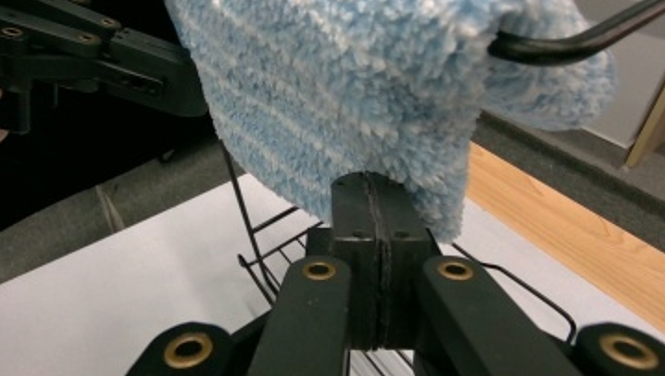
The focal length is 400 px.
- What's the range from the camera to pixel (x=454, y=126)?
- 3.5 inches
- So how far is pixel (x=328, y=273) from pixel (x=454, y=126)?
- 1.8 inches
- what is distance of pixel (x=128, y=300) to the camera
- 13.9 inches
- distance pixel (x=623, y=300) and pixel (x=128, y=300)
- 16.5 inches
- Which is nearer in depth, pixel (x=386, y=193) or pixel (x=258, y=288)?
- Pixel (x=386, y=193)
